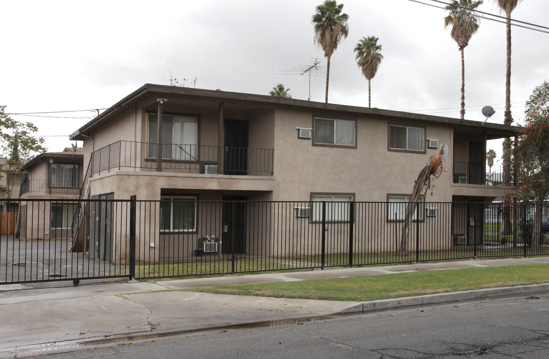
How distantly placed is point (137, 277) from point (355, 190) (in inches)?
416

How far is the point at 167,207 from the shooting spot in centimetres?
1830

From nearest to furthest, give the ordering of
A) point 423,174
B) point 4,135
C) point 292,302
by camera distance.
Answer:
point 292,302 < point 423,174 < point 4,135

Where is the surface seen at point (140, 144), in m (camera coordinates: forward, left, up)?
(17.92, 4.76, 1.25)

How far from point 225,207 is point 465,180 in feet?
37.3

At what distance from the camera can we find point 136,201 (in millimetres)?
11477

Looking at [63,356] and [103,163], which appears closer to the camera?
[63,356]

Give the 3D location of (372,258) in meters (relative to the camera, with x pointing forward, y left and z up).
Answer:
(16.34, -3.17, -2.57)

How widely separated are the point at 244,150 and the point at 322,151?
10.3 feet

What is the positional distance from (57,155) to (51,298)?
78.4 ft

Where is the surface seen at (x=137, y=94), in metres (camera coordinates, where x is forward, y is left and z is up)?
(16.91, 4.62, 2.84)

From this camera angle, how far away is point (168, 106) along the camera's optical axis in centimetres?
1844

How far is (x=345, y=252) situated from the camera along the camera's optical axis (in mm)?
19141

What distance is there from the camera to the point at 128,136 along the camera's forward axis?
752 inches

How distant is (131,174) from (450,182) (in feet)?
45.1

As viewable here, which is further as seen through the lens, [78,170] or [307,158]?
[78,170]

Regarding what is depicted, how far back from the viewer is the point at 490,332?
24.1 ft

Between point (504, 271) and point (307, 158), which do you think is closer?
point (504, 271)

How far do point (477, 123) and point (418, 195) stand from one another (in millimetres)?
5919

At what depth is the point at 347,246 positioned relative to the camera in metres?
19.6

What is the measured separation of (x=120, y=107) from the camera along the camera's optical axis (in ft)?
60.5

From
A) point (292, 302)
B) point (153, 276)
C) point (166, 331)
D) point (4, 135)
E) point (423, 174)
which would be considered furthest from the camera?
point (4, 135)

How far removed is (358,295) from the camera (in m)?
9.94
